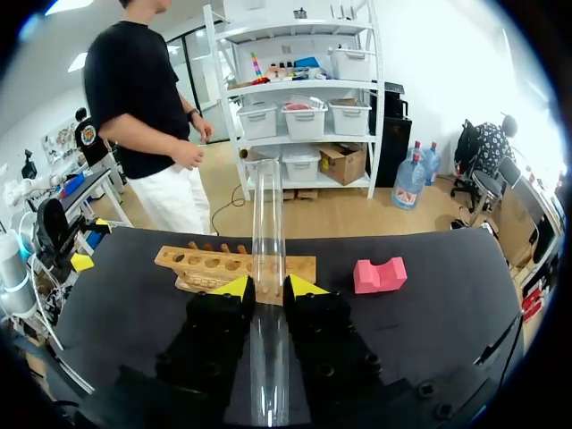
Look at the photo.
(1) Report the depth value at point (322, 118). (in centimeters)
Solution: Its depth is about 110.6 cm.
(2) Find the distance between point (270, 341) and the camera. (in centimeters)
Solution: The depth is 9.4 cm.
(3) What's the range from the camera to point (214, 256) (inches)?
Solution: Estimated at 9.7 in.
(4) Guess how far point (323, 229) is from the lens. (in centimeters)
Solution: The depth is 138.9 cm.
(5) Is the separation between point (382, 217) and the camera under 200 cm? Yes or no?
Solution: Yes.
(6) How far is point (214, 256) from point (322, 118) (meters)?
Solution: About 1.149 m, straight-line.
